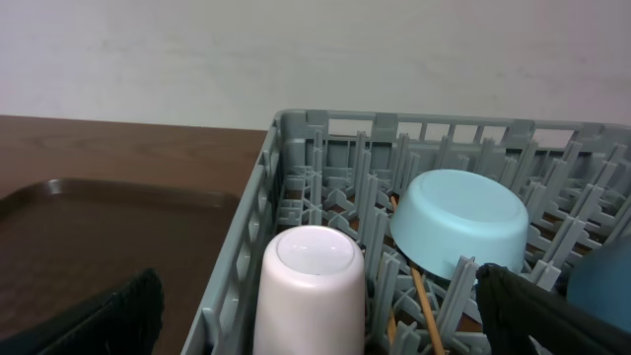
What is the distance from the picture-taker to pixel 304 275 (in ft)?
0.518

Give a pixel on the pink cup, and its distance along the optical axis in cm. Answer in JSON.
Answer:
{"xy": [311, 287], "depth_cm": 15.6}

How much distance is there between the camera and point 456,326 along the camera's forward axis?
0.255 metres

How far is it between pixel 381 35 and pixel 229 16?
25.1 centimetres

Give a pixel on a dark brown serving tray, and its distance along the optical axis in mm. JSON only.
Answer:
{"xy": [109, 227], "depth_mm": 361}

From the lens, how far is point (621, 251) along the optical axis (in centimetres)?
21.5

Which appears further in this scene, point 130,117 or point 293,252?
point 130,117

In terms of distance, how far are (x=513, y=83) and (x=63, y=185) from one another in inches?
27.60

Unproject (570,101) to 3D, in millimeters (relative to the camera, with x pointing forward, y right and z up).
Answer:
(539, 438, 127)

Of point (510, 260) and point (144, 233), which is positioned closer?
point (510, 260)

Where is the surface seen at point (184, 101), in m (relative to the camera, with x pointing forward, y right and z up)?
(0.603, -0.242, 0.142)

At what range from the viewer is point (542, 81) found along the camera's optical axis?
52.8cm

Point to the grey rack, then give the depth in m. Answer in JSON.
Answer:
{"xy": [247, 257], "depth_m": 0.243}

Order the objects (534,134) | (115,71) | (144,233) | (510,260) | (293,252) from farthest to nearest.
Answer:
(115,71) → (534,134) → (144,233) → (510,260) → (293,252)

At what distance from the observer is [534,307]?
0.069 metres

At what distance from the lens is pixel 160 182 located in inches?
17.62

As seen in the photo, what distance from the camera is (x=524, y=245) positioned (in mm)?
256

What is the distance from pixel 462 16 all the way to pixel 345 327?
1.678 feet

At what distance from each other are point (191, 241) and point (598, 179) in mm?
517

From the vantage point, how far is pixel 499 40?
0.505 m
